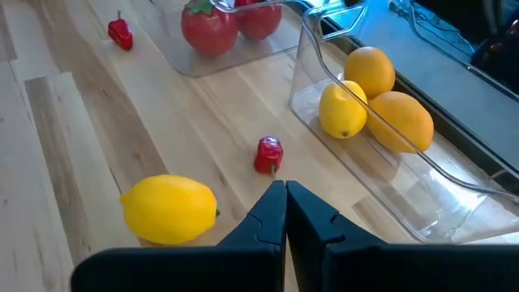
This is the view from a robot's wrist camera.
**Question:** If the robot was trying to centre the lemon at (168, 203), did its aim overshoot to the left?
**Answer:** No

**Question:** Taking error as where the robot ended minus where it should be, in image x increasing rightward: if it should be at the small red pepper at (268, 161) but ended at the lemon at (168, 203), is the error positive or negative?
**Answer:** Negative

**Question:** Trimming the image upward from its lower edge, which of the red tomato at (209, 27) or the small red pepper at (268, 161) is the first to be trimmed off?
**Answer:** The small red pepper

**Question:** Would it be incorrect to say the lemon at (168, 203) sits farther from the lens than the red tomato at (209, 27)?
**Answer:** Yes

